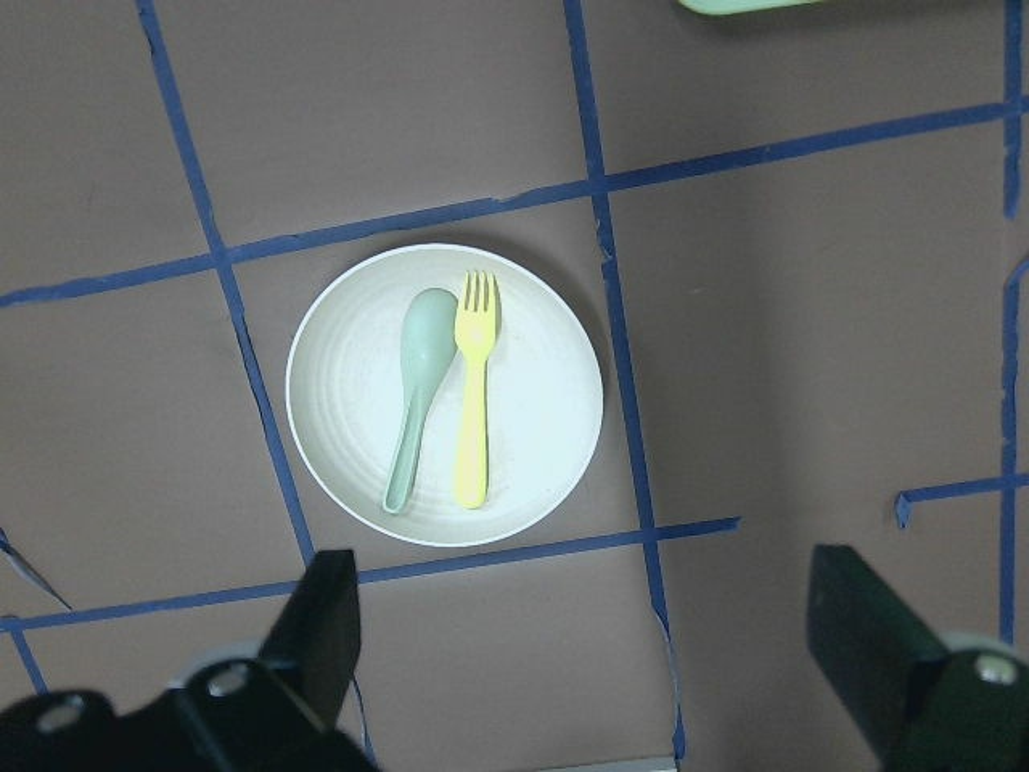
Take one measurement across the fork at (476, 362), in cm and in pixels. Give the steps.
True size ~ 15.5 cm
Endpoints: (475, 509), (478, 272)
Size in pixels = sqrt((478 - 475)**2 + (509 - 272)**2) = 237 px
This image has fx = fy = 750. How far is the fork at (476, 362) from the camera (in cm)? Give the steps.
Depth = focal length * true size / size in pixels = 750 * 15.5 / 237 = 49.1 cm
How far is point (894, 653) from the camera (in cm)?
10.9
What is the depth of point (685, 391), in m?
0.487
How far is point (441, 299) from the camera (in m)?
0.469
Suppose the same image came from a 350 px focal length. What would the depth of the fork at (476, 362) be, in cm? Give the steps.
Depth = focal length * true size / size in pixels = 350 * 15.5 / 237 = 22.9 cm
